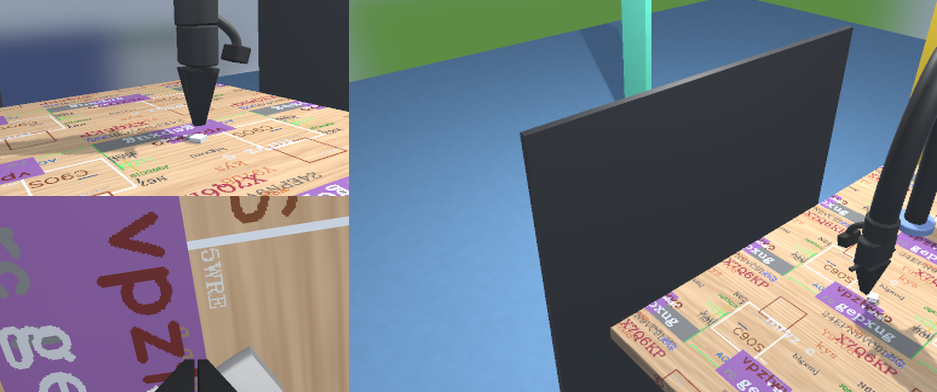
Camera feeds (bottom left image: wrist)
| the point at (301, 337) distance to camera | 109 millimetres |
| d(the point at (301, 337), the plug at (251, 379)) | 23 millimetres |
| lens-to-plug at (251, 379) distance | 107 millimetres |
| the point at (157, 224) depth value | 99 millimetres |
| lens-to-point at (145, 242) distance | 102 millimetres |
